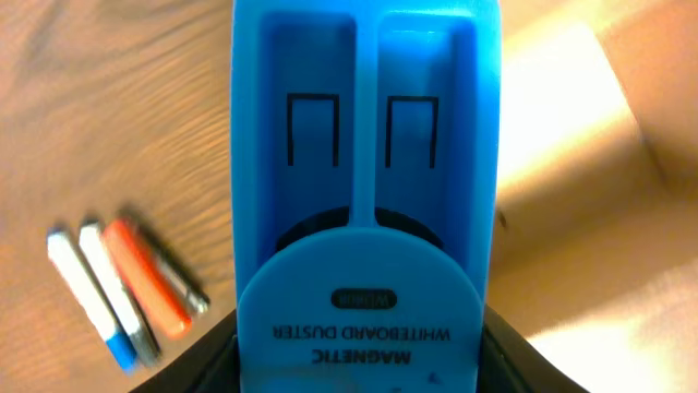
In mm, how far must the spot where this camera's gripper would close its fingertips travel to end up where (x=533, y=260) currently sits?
230

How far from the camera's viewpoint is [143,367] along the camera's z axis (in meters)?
0.33

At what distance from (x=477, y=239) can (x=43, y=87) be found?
38.8cm

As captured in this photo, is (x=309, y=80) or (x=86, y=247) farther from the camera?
(x=86, y=247)

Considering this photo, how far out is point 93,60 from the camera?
0.29 meters

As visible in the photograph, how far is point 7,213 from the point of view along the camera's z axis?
1.062 ft

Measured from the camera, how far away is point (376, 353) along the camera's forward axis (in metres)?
0.07

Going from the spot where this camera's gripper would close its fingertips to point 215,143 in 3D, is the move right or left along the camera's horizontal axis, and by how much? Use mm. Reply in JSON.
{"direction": "left", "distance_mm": 112}

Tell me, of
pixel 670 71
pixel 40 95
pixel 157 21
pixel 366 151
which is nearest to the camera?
pixel 366 151

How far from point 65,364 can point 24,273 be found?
0.10m

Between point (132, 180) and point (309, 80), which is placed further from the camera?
point (132, 180)

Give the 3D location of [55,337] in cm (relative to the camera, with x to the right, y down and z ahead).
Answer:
(-28.4, 13.5, 33.6)

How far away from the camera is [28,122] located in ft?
1.01

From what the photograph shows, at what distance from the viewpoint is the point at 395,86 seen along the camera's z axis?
69 millimetres

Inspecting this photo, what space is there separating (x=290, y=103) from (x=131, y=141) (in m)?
0.29

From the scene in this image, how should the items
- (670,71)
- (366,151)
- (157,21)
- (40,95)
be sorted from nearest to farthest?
(366,151) → (670,71) → (157,21) → (40,95)

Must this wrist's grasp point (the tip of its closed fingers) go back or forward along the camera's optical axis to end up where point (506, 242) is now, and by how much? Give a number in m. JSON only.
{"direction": "forward", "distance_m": 0.180}

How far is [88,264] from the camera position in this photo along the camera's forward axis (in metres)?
0.32

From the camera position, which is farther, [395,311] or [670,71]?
[670,71]

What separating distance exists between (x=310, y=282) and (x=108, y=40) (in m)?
0.33

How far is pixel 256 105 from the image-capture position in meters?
0.07

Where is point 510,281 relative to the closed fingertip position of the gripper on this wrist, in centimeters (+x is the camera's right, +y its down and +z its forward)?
(12.7, 3.3, 18.4)

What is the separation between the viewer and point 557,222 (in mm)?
269

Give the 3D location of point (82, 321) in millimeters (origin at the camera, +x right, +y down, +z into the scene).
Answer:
(-254, 117, 329)

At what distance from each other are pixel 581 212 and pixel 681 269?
84 millimetres

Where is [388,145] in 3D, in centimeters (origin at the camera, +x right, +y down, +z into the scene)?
(0.7, -1.0, 7.1)

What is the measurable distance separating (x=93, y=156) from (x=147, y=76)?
0.09m
